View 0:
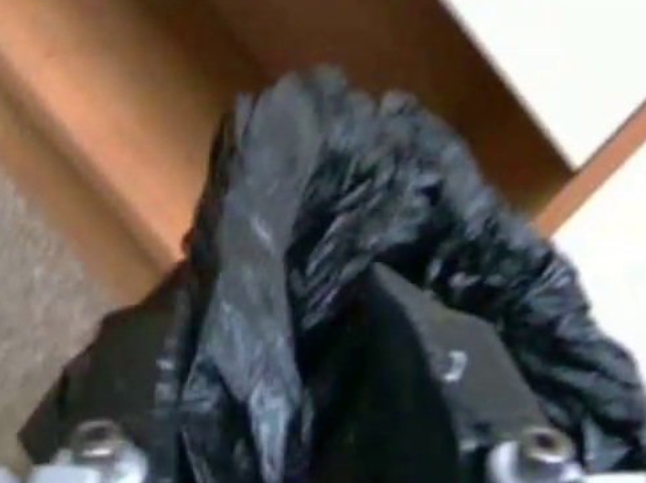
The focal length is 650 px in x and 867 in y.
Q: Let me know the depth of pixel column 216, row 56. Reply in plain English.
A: 631 mm.
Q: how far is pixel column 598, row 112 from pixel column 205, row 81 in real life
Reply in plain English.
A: I'd say 344 mm.
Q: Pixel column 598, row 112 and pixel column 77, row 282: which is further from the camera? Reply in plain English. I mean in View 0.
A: That would be pixel column 77, row 282.
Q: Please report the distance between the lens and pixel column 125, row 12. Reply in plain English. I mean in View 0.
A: The depth is 551 mm.
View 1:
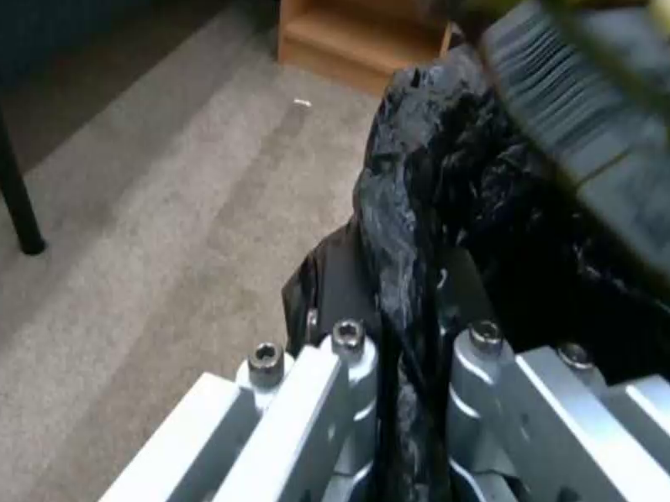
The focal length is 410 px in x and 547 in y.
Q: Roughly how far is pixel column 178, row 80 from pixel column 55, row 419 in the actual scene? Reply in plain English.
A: That's roughly 618 mm.
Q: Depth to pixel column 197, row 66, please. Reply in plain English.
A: Depth: 944 mm.
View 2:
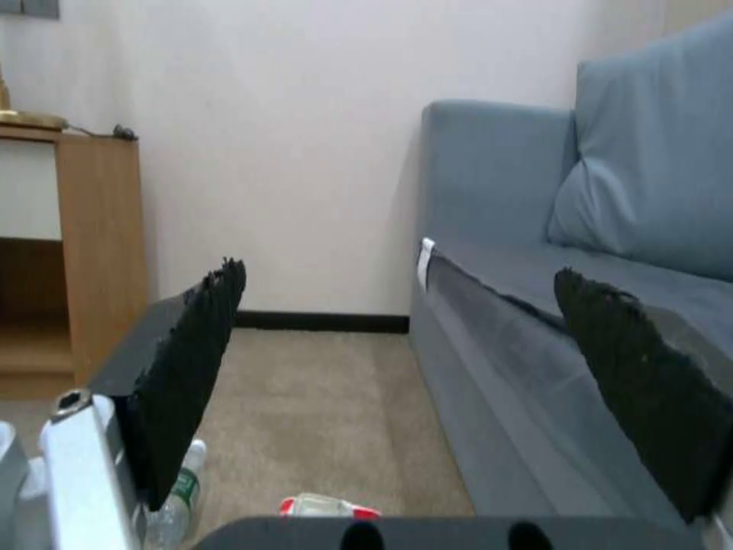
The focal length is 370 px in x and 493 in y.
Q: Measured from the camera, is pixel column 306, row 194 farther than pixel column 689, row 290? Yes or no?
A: Yes.
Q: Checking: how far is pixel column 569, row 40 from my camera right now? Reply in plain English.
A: Somewhere near 1170 mm.
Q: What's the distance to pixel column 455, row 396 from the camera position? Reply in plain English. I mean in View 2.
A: Close to 717 mm.
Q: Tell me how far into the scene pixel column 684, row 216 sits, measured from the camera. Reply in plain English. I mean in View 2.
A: About 750 mm.
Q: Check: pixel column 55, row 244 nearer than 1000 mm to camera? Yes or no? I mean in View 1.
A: Yes.
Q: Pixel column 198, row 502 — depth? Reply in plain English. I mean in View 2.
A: Estimated at 619 mm.
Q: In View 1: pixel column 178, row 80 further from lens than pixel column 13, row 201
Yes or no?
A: Yes.
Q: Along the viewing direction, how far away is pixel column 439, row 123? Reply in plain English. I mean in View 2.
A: Pixel column 439, row 123 sits about 1040 mm away.
